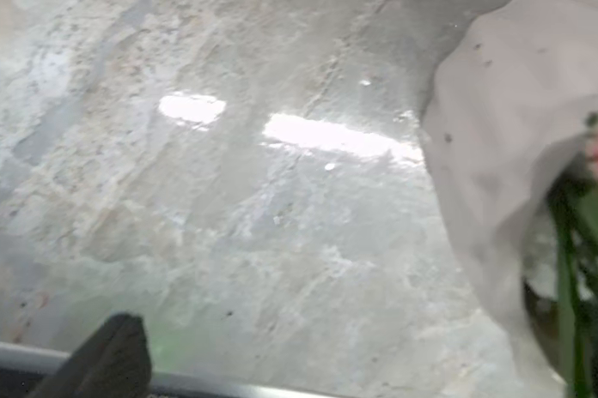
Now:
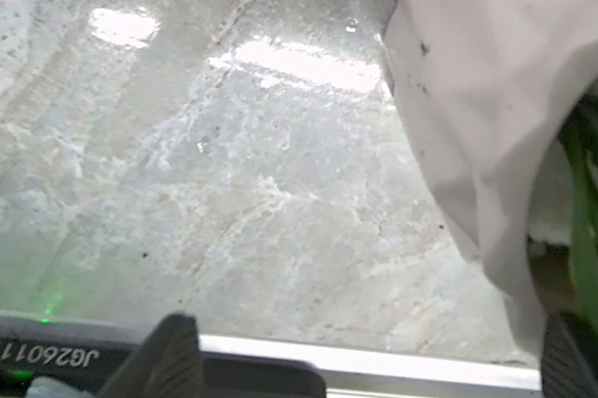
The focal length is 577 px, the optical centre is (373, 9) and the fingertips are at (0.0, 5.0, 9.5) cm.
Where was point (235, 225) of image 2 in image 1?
[305, 288]
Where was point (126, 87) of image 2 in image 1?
[219, 170]
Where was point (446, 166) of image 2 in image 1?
[464, 235]
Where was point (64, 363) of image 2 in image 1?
out of view
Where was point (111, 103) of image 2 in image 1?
[207, 183]
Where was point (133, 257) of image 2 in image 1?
[220, 316]
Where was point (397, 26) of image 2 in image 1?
[431, 118]
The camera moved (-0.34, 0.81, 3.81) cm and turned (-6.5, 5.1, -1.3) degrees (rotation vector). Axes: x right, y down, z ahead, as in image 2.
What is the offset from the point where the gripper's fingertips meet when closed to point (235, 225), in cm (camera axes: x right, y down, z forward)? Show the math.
Same point in image 1: (305, 288)
Lens distortion: small
Without the rotation = (305, 288) rotated by (6.5, -5.1, 1.3) degrees = (251, 212)
Shift in x = 251 - 235 = 16 px
Pixels from centre = 251 - 373 = -122 px
Depth = (focal length * move right - pixels from centre * move ahead) / shift = (577 * (-0.34) - (-122) * 3.81) / 16 = (-196.18 - (-464.82)) / 16 = 268.64 / 16 = 16.8 cm
Right of the camera: about -4.0 cm
Down from the camera: about 5.9 cm
Offset = (right, down, depth) - fingertips = (-4.0, 5.9, 16.8) - (0.0, 5.0, 9.5) = (-4.0, 0.9, 7.3) cm
Is that point where the fingertips would close? no
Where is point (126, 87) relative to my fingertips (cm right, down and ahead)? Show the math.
Same point in image 1: (219, 170)
Lens distortion: small
Without the rotation = (219, 170) rotated by (6.5, -5.1, 1.3) degrees = (164, 101)
Shift in x = 164 - 126 = 38 px
Pixels from centre = 164 - 373 = -209 px
Depth = (focal length * move right - pixels from centre * move ahead) / shift = (577 * (-0.34) - (-209) * 3.81) / 38 = (-196.18 - (-796.29)) / 38 = 600.11 / 38 = 15.8 cm
Right of the camera = (x - centre x) * depth / focal length = (126 - 373) * 15.8 / 577 = -6.8 cm
Down from the camera = (y - centre y) * depth / focal length = (87 - 9) * 15.8 / 577 = 2.1 cm
Offset = (right, down, depth) - fingertips = (-6.8, 2.1, 15.8) - (0.0, 5.0, 9.5) = (-6.8, -2.9, 6.3) cm
Is that point where the fingertips would close? no
